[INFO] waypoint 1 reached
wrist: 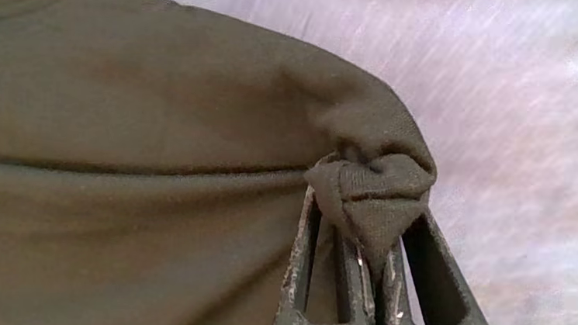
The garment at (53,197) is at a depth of 178 mm.
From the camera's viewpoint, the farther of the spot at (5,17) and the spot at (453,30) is the spot at (5,17).
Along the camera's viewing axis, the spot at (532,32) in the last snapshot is 159 mm out.
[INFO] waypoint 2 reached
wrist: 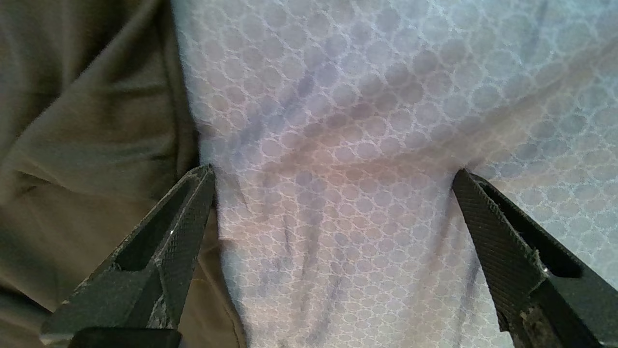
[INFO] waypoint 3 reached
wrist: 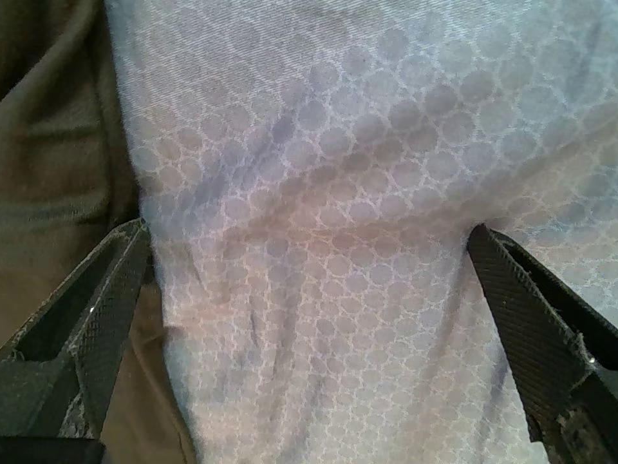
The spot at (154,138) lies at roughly 114 mm from the camera.
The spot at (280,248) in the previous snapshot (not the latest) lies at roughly 154 mm from the camera.
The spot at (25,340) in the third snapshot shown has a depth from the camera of 68 mm.
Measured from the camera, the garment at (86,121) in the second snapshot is 104 mm away.
